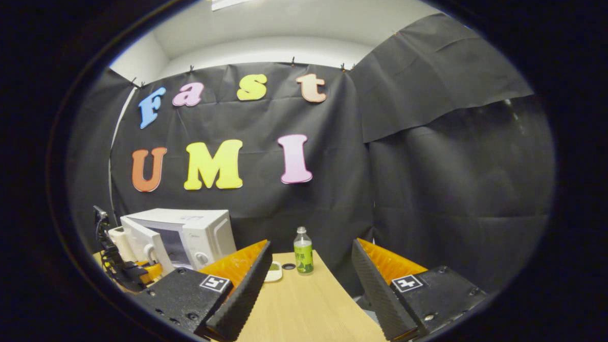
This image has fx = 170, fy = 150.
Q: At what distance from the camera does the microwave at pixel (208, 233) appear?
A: 37.9 centimetres.
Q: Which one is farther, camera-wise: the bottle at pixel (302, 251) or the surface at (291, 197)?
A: The surface at (291, 197).
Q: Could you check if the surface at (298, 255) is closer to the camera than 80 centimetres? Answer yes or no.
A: Yes.
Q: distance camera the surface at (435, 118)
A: 48.0 centimetres.
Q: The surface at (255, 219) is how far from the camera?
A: 77.6 centimetres.
